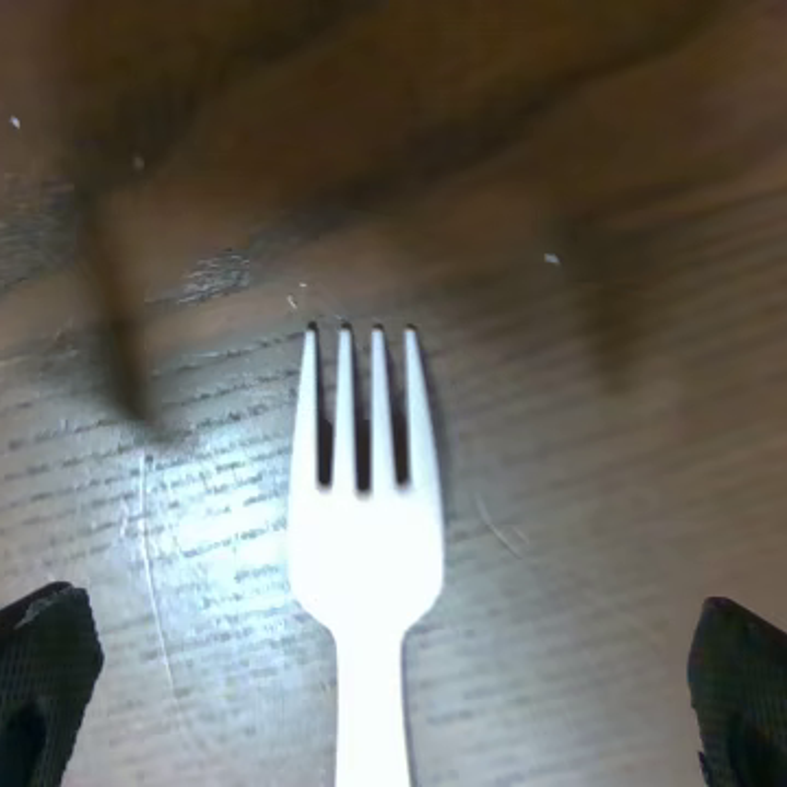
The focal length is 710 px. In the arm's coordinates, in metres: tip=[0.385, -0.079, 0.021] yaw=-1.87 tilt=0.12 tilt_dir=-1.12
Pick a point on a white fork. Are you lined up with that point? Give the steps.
White fork: pixel (361, 534)
Spot straight below the gripper: (370, 555)
Gap right in the picture ≈ -0.002 m
Gap up in the picture ≈ 0.004 m
Picture right, in the arm's axes = (cos(yaw), sin(yaw)) = (cos(-1.87), sin(-1.87)) = (-0.295, -0.956)
Picture up, in the arm's axes = (-sin(yaw), cos(yaw)) = (0.956, -0.295)
Move = gap right × picture right + gap up × picture up = -0.002 × (-0.295, -0.956) + 0.004 × (0.956, -0.295) = (0.004, 0.001) m
New position = tip + move = (0.385, -0.079) + (0.004, 0.001) = (0.389, -0.078) m
Distance to move = √(0.004² + 0.001²) = 0.004 m
Lined up (within 0.02 m)? 0.004 < 0.02, so yes
